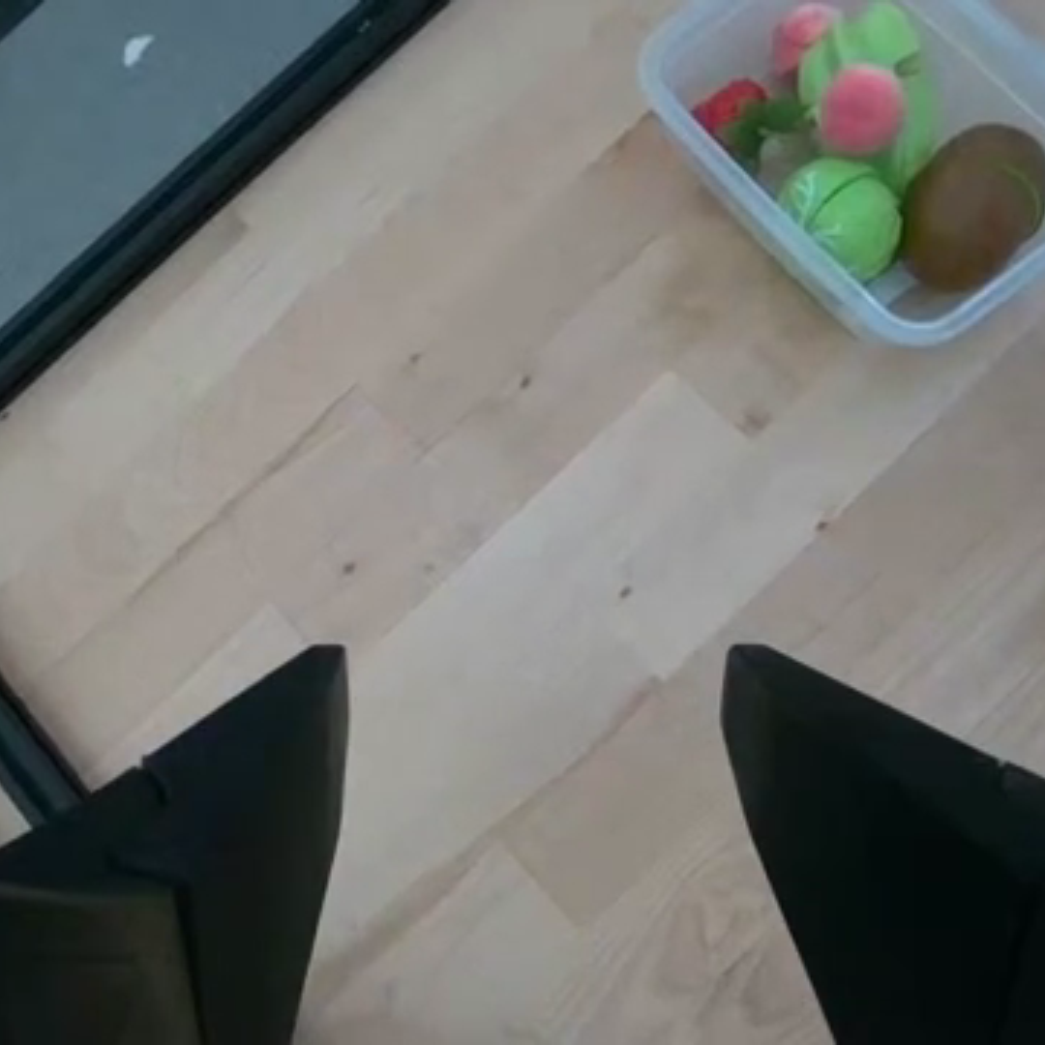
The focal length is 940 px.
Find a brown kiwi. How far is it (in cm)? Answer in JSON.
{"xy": [976, 204], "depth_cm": 35.3}
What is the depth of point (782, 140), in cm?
41.0
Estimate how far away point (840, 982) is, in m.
0.08
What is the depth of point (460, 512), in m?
0.41
